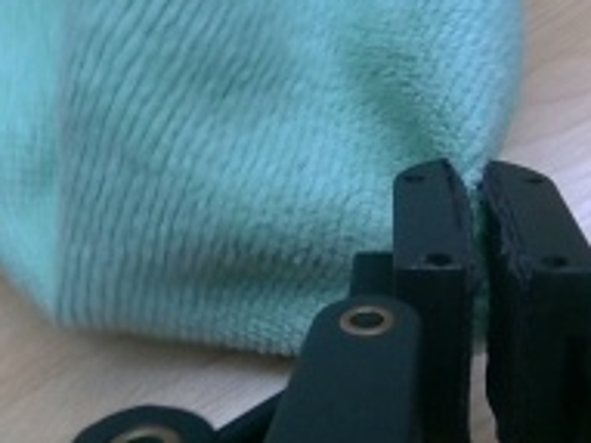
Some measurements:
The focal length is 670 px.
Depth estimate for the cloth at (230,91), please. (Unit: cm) 10.4cm
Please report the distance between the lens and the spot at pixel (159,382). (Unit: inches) 5.4in
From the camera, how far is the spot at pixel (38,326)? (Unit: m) 0.145m
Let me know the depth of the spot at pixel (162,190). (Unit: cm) 10.0cm
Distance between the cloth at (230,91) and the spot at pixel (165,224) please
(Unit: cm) 2.2cm
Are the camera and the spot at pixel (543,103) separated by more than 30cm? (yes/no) no
